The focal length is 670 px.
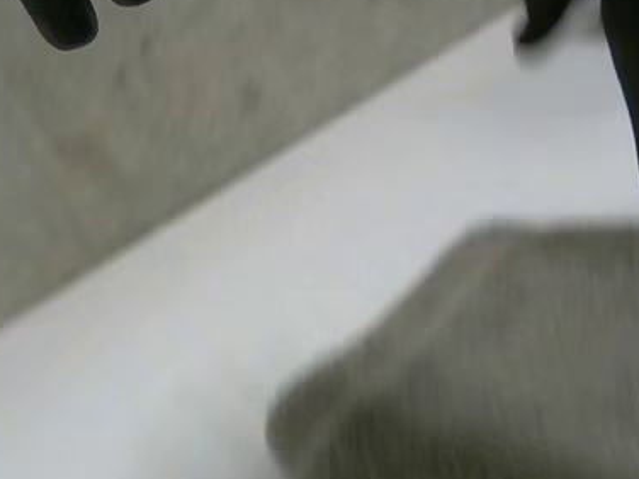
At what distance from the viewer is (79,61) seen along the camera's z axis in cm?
61.5

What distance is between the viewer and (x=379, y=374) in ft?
1.051

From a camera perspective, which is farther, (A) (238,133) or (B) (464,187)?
(A) (238,133)

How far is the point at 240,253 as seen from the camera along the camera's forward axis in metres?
0.524

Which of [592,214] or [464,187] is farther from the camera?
[464,187]

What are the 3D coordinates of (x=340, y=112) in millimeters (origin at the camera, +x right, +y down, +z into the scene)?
(25, -148, 769)

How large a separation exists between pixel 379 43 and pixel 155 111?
286 millimetres

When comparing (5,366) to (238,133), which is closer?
(5,366)

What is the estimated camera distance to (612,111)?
0.460 meters

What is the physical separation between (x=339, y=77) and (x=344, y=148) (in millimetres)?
151

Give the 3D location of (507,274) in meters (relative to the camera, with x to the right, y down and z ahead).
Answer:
(0.097, 0.018, 0.345)

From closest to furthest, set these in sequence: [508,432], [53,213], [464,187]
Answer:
[508,432]
[464,187]
[53,213]

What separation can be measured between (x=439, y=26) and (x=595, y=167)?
48.0 cm

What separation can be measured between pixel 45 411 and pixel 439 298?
26.1cm

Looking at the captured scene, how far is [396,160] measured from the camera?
55.3 centimetres

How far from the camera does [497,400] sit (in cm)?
27.7

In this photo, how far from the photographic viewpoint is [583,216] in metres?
0.361

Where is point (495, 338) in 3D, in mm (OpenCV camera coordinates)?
(81, 45, 308)

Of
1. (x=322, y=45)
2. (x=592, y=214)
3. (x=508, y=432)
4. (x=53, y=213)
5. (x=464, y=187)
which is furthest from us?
(x=322, y=45)

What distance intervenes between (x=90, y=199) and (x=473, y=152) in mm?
365

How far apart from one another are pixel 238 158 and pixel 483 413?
1.610ft

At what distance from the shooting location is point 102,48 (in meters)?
0.623

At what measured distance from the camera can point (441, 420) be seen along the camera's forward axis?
28.1 cm
